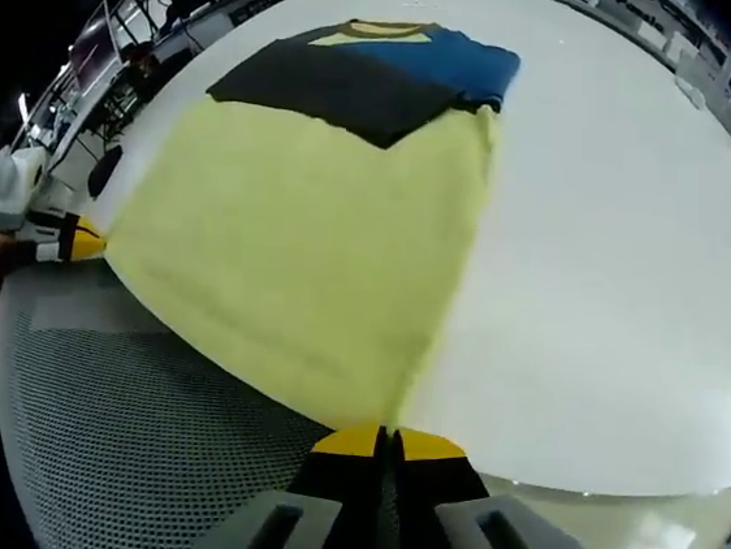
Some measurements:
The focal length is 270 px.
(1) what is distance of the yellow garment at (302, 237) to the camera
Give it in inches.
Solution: 6.4 inches
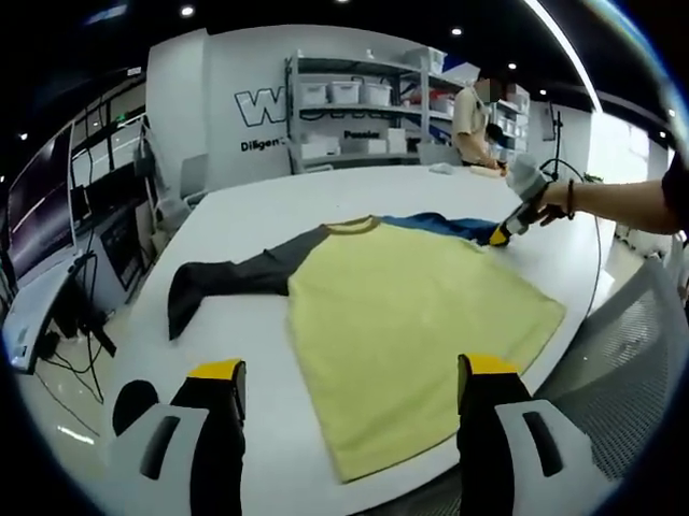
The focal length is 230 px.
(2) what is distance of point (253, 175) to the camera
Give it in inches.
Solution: 93.5 inches
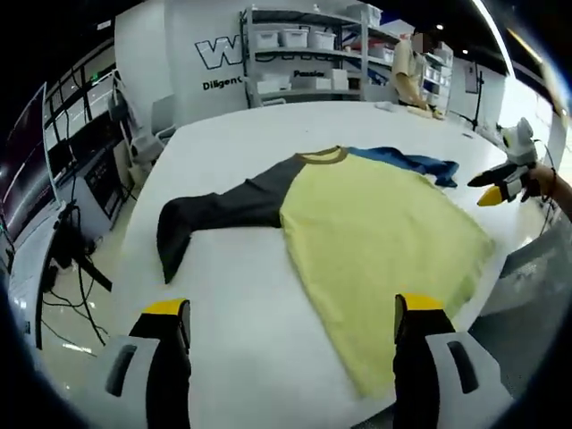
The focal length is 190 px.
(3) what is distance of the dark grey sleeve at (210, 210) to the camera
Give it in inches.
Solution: 11.0 inches
